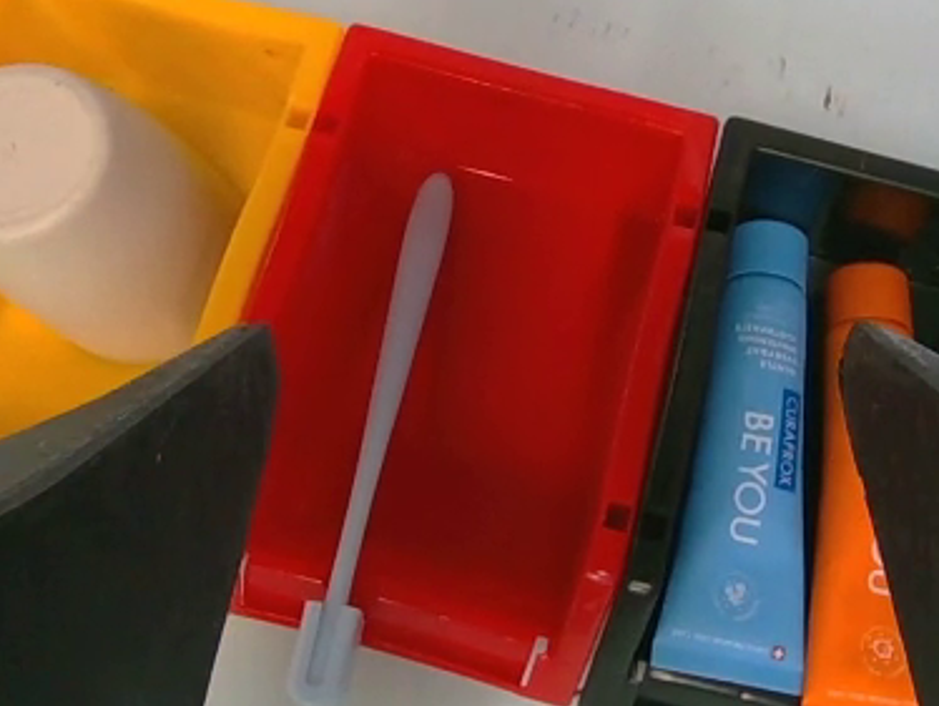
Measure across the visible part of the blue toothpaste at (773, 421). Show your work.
True size ≈ 14.3 cm
Opposite edges: (723, 682), (807, 251)
Size in the image = √((807 - 723)² + (682 - 251)²) = 439 px
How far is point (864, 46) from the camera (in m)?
0.401
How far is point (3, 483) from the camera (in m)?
0.086
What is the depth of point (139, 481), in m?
0.101
